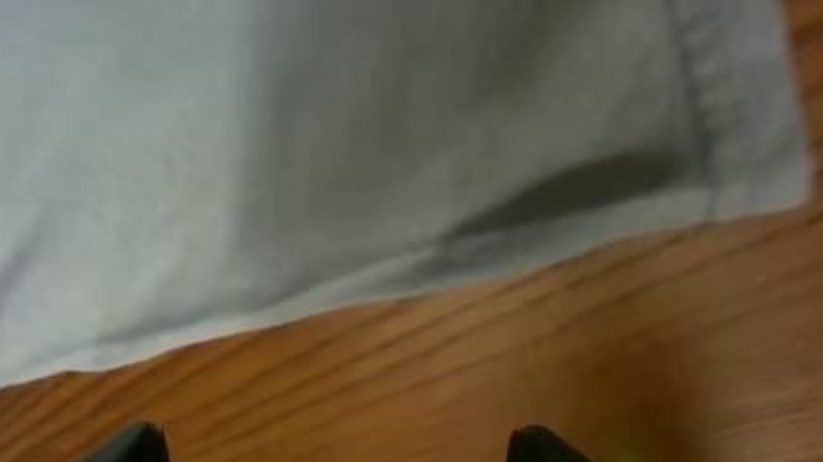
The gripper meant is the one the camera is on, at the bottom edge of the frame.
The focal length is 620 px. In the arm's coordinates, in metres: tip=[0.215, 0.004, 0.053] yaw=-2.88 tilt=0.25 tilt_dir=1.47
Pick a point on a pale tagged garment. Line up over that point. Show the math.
Pale tagged garment: pixel (143, 122)
Going straight down, the gripper lands at: (359, 220)
Gap right in the picture: about -0.048 m
Gap up in the picture: about 0.022 m
Picture right, in the arm's axes = (cos(yaw), sin(yaw)) = (cos(-2.88), sin(-2.88)) = (-0.966, -0.259)
Picture up, in the arm's axes = (-sin(yaw), cos(yaw)) = (0.259, -0.966)
Move = gap right * picture right + gap up * picture up = -0.048 * (-0.966, -0.259) + 0.022 * (0.259, -0.966) = (0.052, -0.009) m
Goal = tip + move = (0.215, 0.004) + (0.052, -0.009) = (0.267, -0.005) m
Length of the move = sqrt(0.052^2 + (-0.009)^2) = 0.053 m
Already lined up (within 0.02 m)? 0.053 >= 0.02, so no
